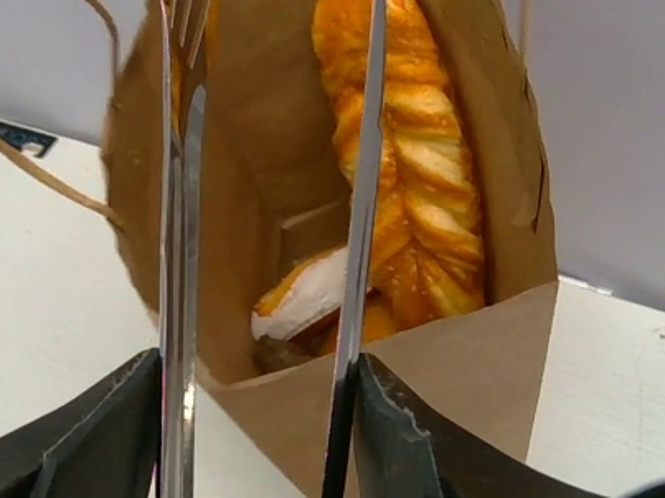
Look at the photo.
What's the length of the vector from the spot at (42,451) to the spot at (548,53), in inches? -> approx. 15.2 inches
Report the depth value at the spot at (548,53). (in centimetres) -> approx. 40.2 centimetres
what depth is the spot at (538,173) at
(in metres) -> approx. 0.253 metres
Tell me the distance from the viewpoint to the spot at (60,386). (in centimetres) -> approx. 56.9 centimetres
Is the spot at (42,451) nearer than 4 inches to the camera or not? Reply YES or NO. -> YES
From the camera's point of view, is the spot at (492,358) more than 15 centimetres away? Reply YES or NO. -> YES
